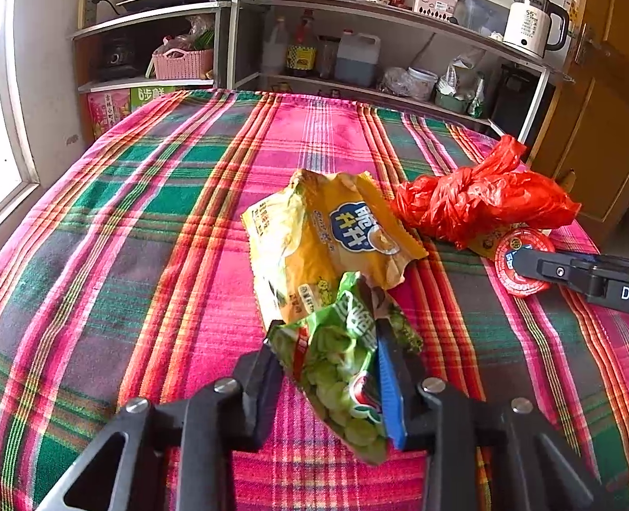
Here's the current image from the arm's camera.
Query: How far is the yellow snack bag near (327, 237) from the knotted red plastic bag near (479, 202)? I need it in cm. Reply in plain English.
Result: Straight line: 9.4 cm.
Query: What depth would a depth sensor at the camera report for the knotted red plastic bag near (479, 202)? I need it in cm. Reply in plain English.
Result: Roughly 16.0 cm.
Query: Checking: how far is the round table near (126, 227) from my camera right now? I need it in cm. Reply in plain English.
Result: It's about 17.7 cm away.
Query: Which is further off, the point at (441, 345) or the yellow snack bag near (327, 237)? Reply in plain English.
Result: The yellow snack bag near (327, 237) is further away.
Query: The green snack wrapper near (342, 354) — depth? I need it in cm. Reply in plain English.
Result: The green snack wrapper near (342, 354) sits about 10.8 cm away.
Query: How far does the camera sit from the point at (251, 143)? I need it in cm. Reply in plain English.
Result: Around 28.3 cm.
Query: Of the point at (560, 300) and the point at (366, 55), which has the smaller depth? Reply in plain English.
Result: The point at (560, 300) is nearer.
Query: Where along the depth axis is the point at (128, 72), counting from the camera? I need it in cm. Reply in plain English.
Result: The point at (128, 72) sits about 85.4 cm away.
